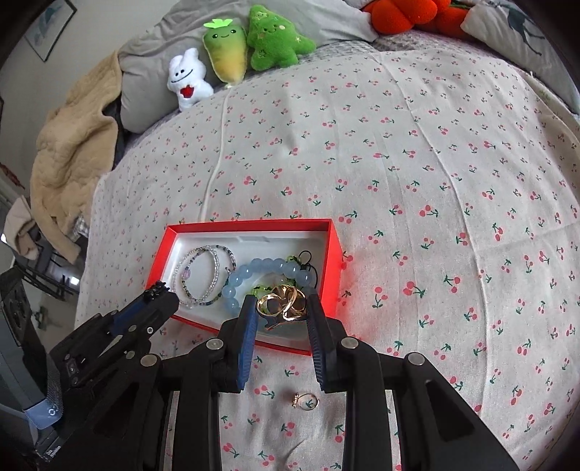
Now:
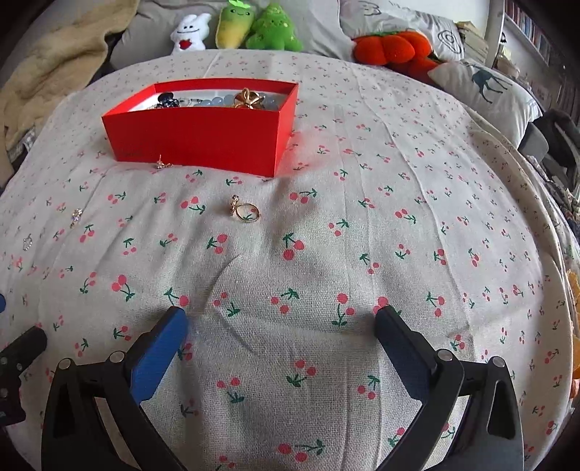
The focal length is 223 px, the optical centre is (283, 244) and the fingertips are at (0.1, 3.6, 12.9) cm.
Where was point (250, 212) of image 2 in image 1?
[310, 398]
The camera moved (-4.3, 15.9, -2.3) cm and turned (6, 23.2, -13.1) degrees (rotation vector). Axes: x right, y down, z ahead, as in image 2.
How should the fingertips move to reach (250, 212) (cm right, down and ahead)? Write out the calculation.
Same point in image 1: (310, 398)
Lens distortion: too large to triangulate
Depth by eye ≈ 14.6 cm
Right of the camera = (x − centre x) × depth ÷ focal length = (250 − 283) × 14.6 ÷ 223 = -2.2 cm
Down from the camera = (y − centre y) × depth ÷ focal length = (212 − 244) × 14.6 ÷ 223 = -2.1 cm
Offset = (right, down, depth) − fingertips = (-2.2, -2.1, 14.6) − (0.1, 3.6, 12.9) = (-2.3, -5.7, 1.7) cm
Would the fingertips close on that exact spot? no
